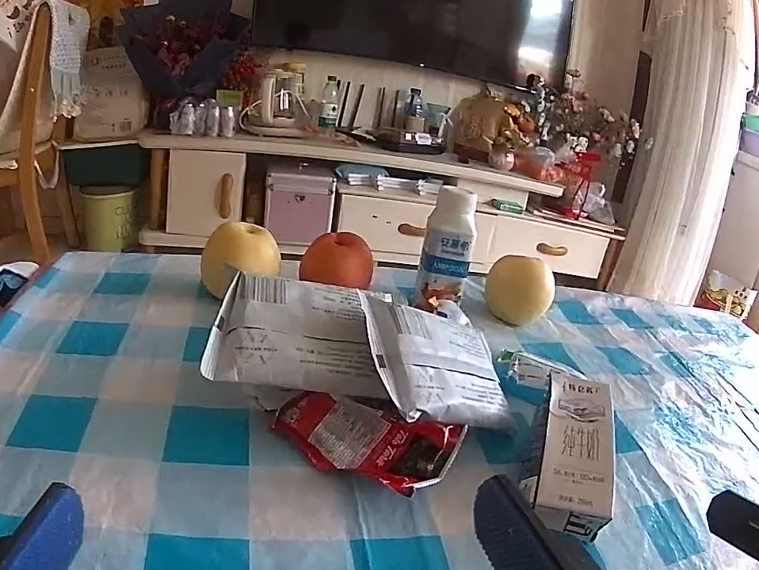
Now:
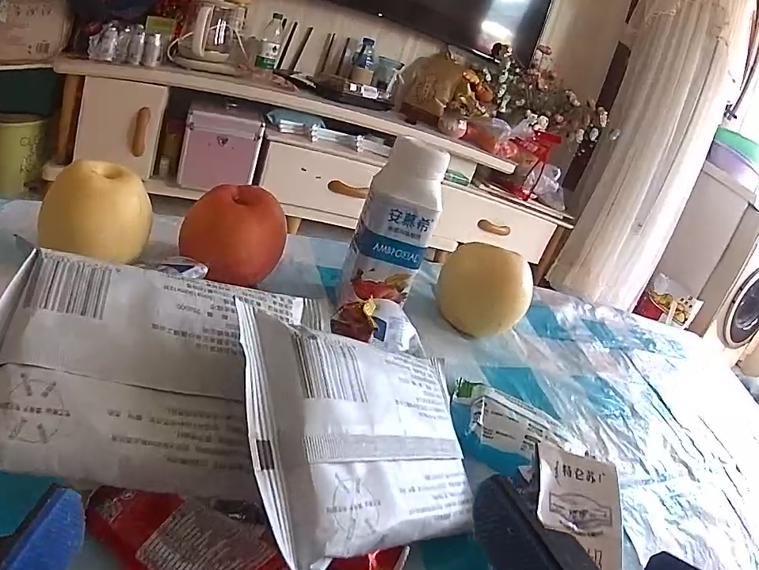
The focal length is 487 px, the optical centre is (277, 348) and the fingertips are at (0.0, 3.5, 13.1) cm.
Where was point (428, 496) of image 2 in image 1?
[475, 394]
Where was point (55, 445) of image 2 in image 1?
[269, 365]
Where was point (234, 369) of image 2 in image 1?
[358, 327]
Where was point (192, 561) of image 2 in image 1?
[342, 439]
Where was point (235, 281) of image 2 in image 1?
[351, 287]
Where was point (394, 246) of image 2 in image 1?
[447, 263]
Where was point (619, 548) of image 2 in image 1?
[613, 432]
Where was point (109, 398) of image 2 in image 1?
[295, 342]
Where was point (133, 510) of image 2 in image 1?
[305, 413]
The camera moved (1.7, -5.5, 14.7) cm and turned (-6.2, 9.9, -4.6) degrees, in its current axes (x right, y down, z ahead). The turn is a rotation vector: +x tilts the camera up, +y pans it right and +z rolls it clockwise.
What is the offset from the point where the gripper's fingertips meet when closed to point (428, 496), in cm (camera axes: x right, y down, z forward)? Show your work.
Same point in image 1: (475, 394)
Lens distortion: small
Corrected for the turn = (475, 394) rotated by (6.2, -9.9, 4.6) degrees = (380, 352)
Parallax in y = 352 - 496 = -144 px
Pixels from centre = 352 - 348 = 4 px
Depth = (focal length · move down - pixels from centre · move ahead) / parallax = (487 · (-5.5) - 4 · 14.7) / (-144) = (-2678.5 - 58.8) / (-144) = -2737.3 / (-144) = 19.0 cm
Right of the camera ≈ 6.3 cm
Down from the camera ≈ 6.2 cm
From the fingertips = (right, down, depth) - fingertips = (6.3, 6.2, 19.0) - (0.0, 3.5, 13.1) = (6.3, 2.7, 5.9) cm
Between the fingers? no
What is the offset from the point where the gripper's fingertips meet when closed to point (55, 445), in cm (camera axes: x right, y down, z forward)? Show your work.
Same point in image 1: (269, 365)
Lens distortion: too large to triangulate
Estimated depth ≈ 14.3 cm
Right of the camera ≈ -7.2 cm
Down from the camera ≈ 3.1 cm
From the fingertips = (right, down, depth) - fingertips = (-7.2, 3.1, 14.3) - (0.0, 3.5, 13.1) = (-7.2, -0.4, 1.2) cm
Between the fingers? no
